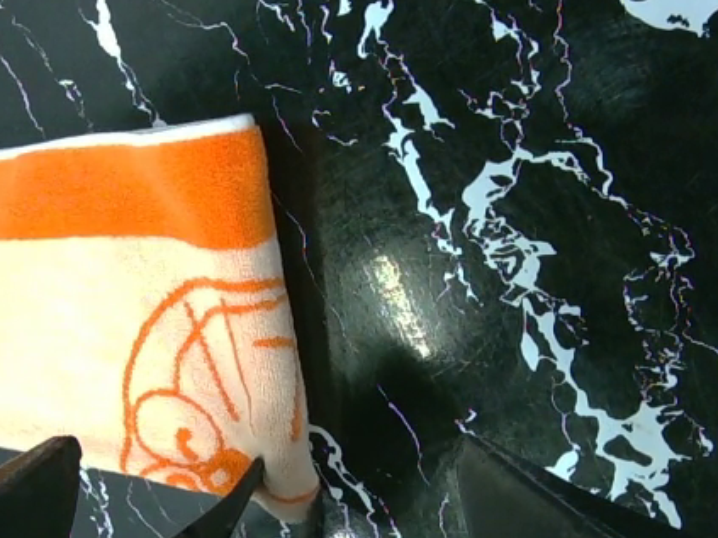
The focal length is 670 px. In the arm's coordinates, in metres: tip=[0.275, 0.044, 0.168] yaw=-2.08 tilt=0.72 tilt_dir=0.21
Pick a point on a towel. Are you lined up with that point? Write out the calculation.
Towel: pixel (82, 287)
Spot straight below the gripper: (461, 295)
Offset right in the image ≈ -0.195 m
Offset up in the image ≈ -0.013 m
Image right, in the arm's axes = (cos(yaw), sin(yaw)) = (cos(-2.08), sin(-2.08)) = (-0.487, -0.873)
Image up, in the arm's axes = (-sin(yaw), cos(yaw)) = (0.873, -0.487)
Move = offset right × image right + offset up × image up = -0.195 × (-0.487, -0.873) + (-0.013) × (0.873, -0.487) = (0.084, 0.177) m
Goal = tip + move = (0.275, 0.044) + (0.084, 0.177) = (0.359, 0.221) m
Length of the move = √(0.084² + 0.177²) = 0.196 m
Lined up (within 0.02 m)? 0.196 ≥ 0.02, so no
